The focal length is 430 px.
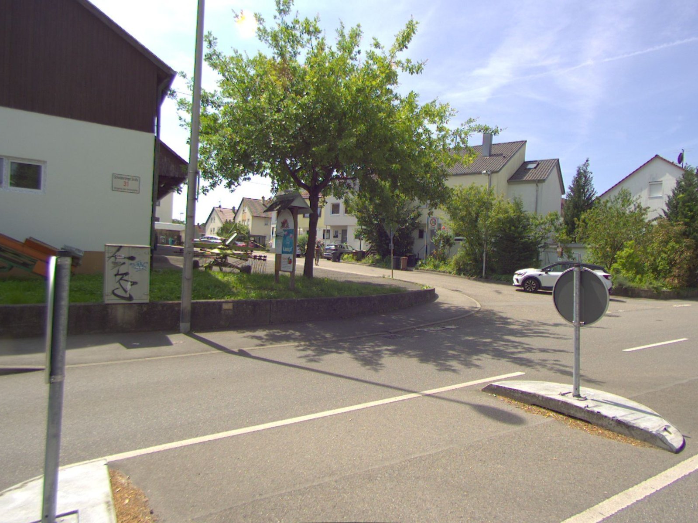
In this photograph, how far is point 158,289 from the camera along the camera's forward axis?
341 inches

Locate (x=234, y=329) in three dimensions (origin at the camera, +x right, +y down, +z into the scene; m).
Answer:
(-2.26, 1.29, 8.43)

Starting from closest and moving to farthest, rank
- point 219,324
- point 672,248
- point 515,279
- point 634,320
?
point 219,324 < point 634,320 < point 515,279 < point 672,248

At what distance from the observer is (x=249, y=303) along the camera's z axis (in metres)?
9.03

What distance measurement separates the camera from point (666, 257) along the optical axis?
73.1ft

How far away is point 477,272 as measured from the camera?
25896 millimetres

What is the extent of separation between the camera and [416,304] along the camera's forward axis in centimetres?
1290

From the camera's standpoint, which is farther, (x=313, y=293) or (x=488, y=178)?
(x=488, y=178)

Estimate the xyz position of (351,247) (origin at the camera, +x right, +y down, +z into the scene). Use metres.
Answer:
(0.27, -1.34, 42.69)

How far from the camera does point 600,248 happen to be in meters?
25.8

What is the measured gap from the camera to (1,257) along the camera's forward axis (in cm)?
873

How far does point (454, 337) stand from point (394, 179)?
5811 mm

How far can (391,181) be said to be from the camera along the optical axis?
12555mm

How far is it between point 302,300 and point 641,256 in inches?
850

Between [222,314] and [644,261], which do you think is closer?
[222,314]

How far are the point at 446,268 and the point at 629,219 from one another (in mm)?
10621

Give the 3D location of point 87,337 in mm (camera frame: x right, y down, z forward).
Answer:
(-4371, 1227, 7204)

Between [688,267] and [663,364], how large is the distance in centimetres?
2147

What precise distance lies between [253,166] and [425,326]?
211 inches

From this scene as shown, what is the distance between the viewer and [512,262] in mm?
24234

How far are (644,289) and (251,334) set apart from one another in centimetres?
2088

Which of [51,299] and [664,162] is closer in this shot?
[51,299]

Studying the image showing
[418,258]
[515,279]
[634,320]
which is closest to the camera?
[634,320]
